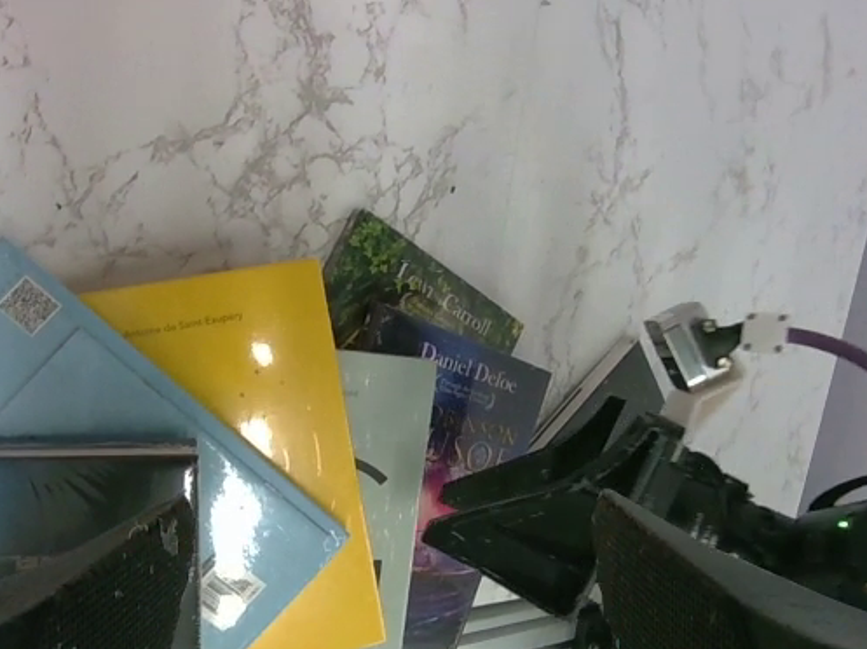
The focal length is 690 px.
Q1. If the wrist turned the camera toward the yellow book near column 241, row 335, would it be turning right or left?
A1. Left

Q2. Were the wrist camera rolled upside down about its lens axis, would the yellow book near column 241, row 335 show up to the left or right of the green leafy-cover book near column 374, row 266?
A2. Right

